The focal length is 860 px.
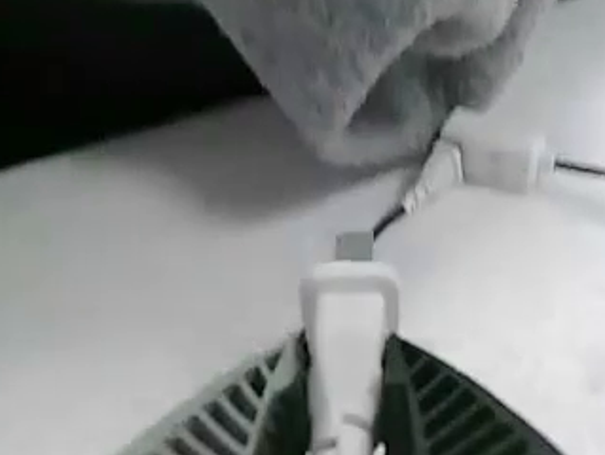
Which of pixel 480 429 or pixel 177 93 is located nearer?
pixel 480 429

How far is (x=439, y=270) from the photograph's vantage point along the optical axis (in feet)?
1.143

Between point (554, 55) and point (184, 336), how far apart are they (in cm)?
22.7

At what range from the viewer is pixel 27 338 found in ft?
1.201

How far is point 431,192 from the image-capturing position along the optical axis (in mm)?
373

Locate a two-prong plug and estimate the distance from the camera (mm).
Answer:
(346, 298), 132 mm

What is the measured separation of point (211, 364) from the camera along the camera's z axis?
1.133ft

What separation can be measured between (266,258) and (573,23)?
0.207 meters

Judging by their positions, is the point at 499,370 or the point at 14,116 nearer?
the point at 499,370

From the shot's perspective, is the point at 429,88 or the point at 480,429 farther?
the point at 429,88

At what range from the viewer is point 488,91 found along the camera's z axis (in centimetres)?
38.7

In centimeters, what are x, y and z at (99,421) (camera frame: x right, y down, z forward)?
(-7.7, 7.4, 33.9)

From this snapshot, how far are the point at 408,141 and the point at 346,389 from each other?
0.868ft

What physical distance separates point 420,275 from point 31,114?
0.241 meters

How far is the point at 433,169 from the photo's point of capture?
14.96 inches

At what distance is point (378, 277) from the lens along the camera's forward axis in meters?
0.134

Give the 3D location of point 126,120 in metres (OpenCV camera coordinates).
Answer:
(-0.093, -0.057, 0.457)

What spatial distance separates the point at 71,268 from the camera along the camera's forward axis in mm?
383
